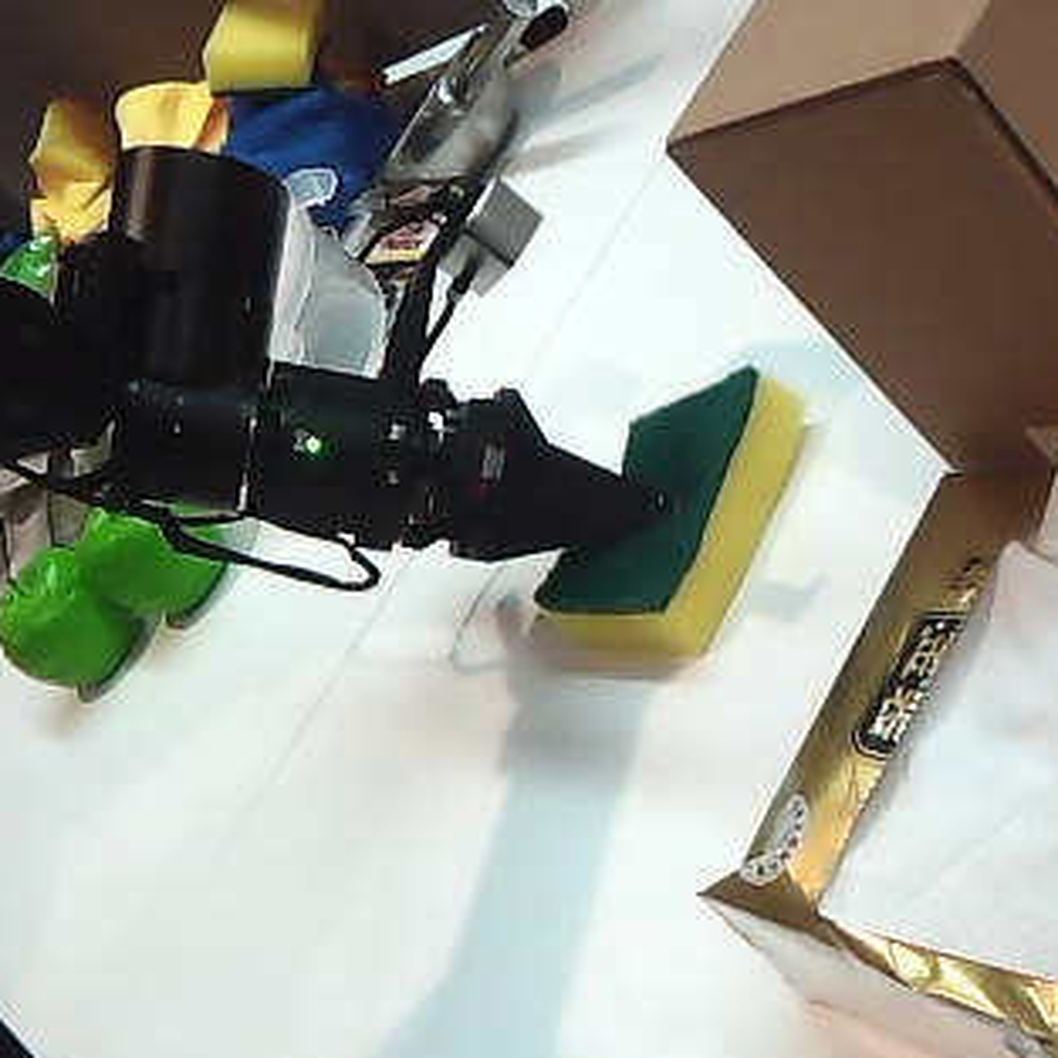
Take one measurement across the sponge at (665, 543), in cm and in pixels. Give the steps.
Real size ~ 10.9 cm
Edges: (606, 647), (761, 377)
Size in the image = sqrt((761 - 606)**2 + (647 - 377)**2) = 311 px
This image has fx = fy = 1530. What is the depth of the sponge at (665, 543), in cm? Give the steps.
Distance from the camera = focal length * real size / size in the image = 1530 * 10.9 / 311 = 53.6 cm
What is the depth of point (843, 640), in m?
0.483
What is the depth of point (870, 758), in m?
0.354
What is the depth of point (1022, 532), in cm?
36.2
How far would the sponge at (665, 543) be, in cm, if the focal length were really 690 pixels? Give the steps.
Distance from the camera = focal length * real size / size in the image = 690 * 10.9 / 311 = 24.2 cm
